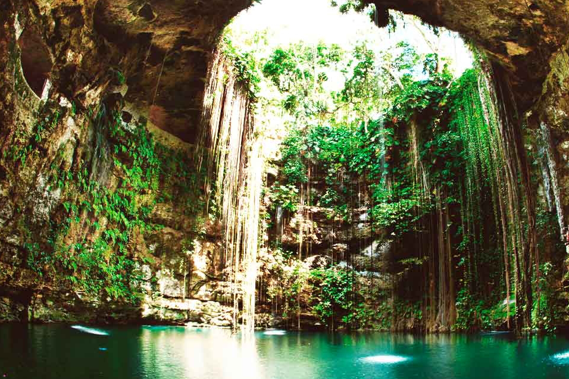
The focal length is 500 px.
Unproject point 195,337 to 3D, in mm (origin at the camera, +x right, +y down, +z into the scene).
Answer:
(-1781, 3017, 10357)

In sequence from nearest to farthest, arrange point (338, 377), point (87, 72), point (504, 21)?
1. point (338, 377)
2. point (504, 21)
3. point (87, 72)

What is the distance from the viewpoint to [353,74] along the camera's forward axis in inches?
644

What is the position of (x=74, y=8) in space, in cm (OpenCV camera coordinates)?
(-321, -280, 829)

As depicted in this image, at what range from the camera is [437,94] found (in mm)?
14155

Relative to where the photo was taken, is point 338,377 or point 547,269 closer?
point 338,377

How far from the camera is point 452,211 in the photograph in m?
13.5

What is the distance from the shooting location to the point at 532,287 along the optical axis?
10135 mm

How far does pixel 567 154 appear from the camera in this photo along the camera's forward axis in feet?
31.8

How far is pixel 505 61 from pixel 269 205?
26.2ft

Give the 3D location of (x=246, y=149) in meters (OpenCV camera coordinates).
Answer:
(-1.04, -1.13, 14.63)

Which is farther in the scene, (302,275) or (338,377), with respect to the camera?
(302,275)

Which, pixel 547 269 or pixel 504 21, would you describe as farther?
pixel 547 269

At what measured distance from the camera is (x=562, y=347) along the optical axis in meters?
7.19

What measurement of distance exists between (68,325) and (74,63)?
477cm

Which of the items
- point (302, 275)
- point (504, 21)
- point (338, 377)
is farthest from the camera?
point (302, 275)

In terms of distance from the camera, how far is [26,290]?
30.9ft

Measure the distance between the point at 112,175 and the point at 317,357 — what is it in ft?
22.3

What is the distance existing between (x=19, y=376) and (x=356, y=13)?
8150 mm

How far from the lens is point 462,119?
13.0 meters

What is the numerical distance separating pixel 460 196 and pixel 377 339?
473 centimetres

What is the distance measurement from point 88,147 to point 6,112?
2.65 m

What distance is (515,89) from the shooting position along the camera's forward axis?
32.8 ft
